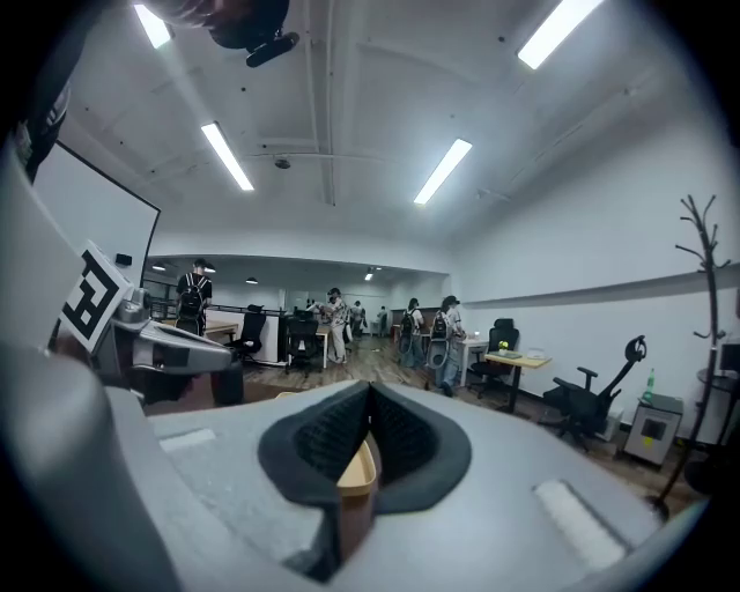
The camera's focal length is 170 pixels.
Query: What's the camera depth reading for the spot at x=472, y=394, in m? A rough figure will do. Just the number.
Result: 2.0
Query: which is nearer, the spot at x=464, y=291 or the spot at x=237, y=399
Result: spot at x=237, y=399
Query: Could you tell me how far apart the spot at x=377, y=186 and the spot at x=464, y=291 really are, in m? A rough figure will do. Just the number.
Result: 2.5
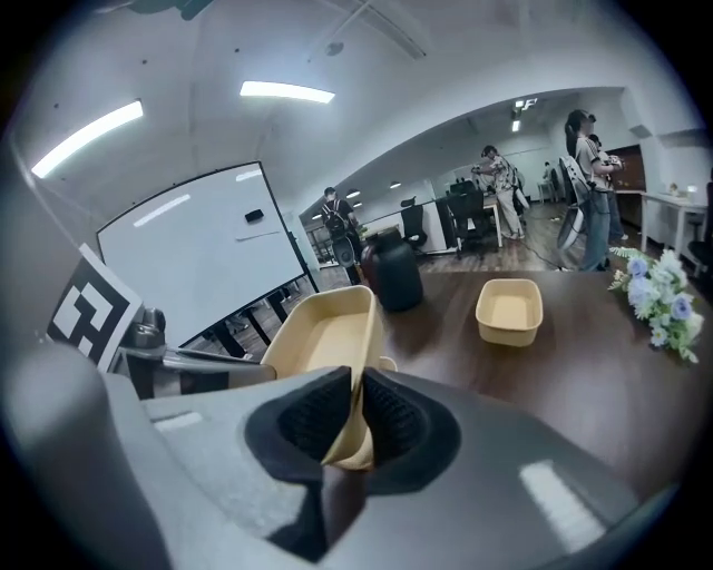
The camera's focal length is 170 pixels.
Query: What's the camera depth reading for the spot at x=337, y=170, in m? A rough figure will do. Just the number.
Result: 3.1
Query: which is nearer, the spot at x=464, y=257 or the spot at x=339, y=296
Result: spot at x=339, y=296
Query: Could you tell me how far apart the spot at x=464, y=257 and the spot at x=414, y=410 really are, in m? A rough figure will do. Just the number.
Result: 2.8
